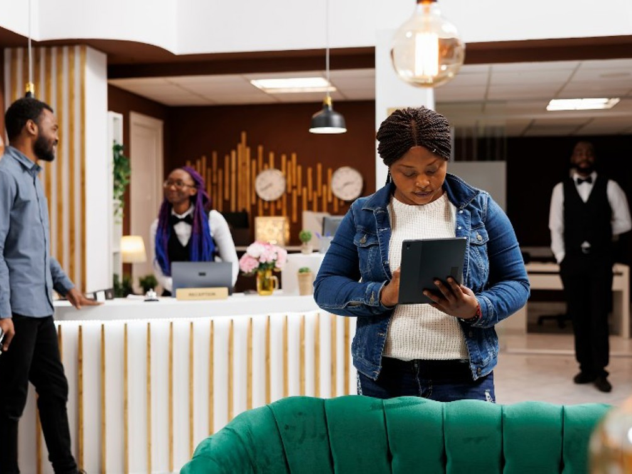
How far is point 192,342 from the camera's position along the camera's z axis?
14.9ft

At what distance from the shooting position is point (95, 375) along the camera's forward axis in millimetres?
4494

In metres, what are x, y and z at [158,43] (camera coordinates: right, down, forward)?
(-1.21, -1.50, 6.47)

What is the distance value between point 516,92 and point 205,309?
5.75m

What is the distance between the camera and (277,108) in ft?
35.4

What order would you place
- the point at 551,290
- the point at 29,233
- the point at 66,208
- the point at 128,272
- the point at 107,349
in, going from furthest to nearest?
the point at 551,290
the point at 128,272
the point at 66,208
the point at 107,349
the point at 29,233

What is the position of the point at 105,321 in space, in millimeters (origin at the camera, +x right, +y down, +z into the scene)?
(-1134, 452, 4507)

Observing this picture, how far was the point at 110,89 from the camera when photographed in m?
9.19

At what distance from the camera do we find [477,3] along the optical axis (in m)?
6.30

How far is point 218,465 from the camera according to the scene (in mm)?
1927

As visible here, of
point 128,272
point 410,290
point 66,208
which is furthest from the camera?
point 128,272

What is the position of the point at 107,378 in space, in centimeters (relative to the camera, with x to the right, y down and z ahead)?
(-112, 76, 450)

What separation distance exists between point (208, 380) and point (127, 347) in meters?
0.48

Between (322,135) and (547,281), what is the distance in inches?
132

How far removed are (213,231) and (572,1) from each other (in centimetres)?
317

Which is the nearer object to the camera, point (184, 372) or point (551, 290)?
point (184, 372)

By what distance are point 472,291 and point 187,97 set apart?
27.5 ft

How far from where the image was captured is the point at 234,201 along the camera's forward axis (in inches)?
429

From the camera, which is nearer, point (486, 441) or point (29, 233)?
point (486, 441)

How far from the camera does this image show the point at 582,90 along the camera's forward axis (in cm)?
911

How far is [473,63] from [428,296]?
5290 millimetres

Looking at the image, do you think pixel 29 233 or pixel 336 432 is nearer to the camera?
pixel 336 432

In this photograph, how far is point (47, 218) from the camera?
3.92m
